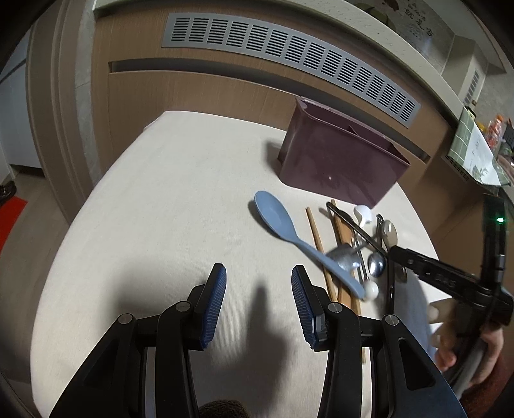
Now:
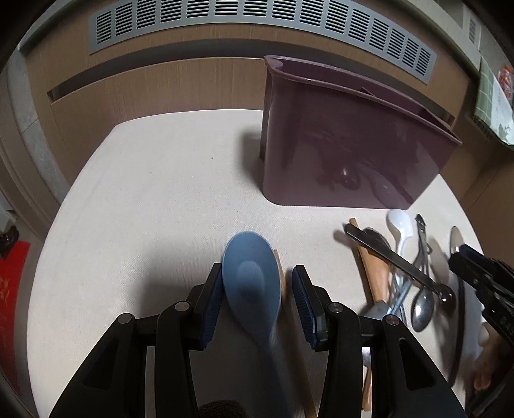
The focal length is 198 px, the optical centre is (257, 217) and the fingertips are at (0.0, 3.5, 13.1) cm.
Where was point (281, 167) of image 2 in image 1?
[293, 166]
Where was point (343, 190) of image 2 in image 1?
[328, 187]
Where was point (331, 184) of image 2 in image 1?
[321, 182]
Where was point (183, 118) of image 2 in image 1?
[224, 121]
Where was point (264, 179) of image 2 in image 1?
[281, 170]
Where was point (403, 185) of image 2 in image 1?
[369, 193]
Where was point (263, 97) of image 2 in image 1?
[288, 122]
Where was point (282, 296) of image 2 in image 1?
[290, 224]
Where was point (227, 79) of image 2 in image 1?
[261, 101]
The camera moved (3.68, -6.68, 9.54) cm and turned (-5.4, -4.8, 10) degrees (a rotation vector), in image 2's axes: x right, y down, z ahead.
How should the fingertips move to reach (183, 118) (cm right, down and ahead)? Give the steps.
In image 1: (224, 121)
Lens distortion: too large to triangulate
Estimated depth ≈ 25.0 cm
Right of the camera ≈ -10.8 cm
Down from the camera ≈ -14.4 cm
Offset = (right, down, depth) − fingertips = (-10.8, -14.4, 25.0) − (0.0, 3.5, 13.1) = (-10.8, -17.9, 11.9) cm
If I closed now, would that point be between the fingertips? no
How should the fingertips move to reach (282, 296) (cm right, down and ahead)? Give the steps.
In image 1: (290, 224)
Lens distortion: small
With the camera's turn undone = (290, 224) rotated by (5.4, 4.8, -10) degrees = (306, 198)
Disparity in y = 198 − 296 = -98 px
Pixels from centre = 198 − 217 = -19 px
Depth = (focal length × move down − pixels from centre × move ahead) / disparity = (198 × (-6.68) − (-19) × 9.54) / (-98) = (-1322.64 − (-181.26)) / (-98) = -1141.38 / (-98) = 11.6 cm
Right of the camera ≈ 1.6 cm
Down from the camera ≈ 4.9 cm
Offset = (right, down, depth) − fingertips = (1.6, 4.9, 11.6) − (0.0, 3.5, 13.1) = (1.6, 1.4, -1.5) cm
If I closed now, would that point be between the fingertips? yes
